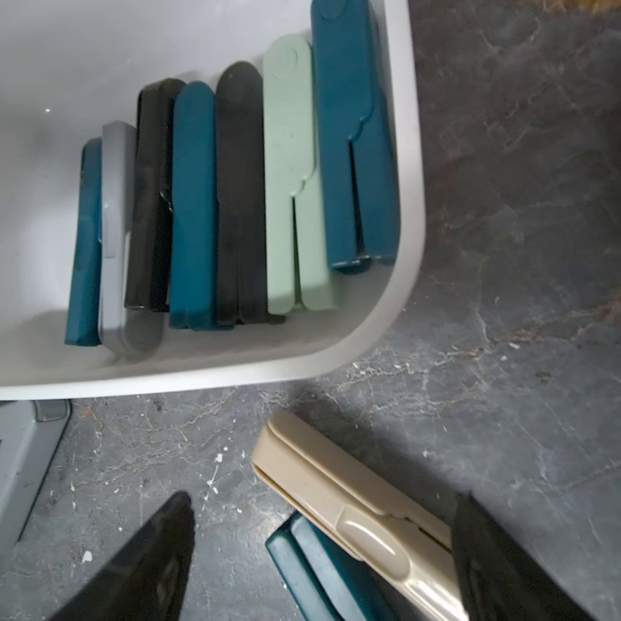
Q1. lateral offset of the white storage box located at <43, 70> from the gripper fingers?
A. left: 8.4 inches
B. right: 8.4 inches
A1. A

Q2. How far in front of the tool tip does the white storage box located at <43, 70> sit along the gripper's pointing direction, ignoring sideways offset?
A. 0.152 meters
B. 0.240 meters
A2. B

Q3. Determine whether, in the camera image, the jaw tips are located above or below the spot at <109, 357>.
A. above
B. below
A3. B

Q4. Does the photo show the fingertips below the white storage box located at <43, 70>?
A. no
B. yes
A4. B

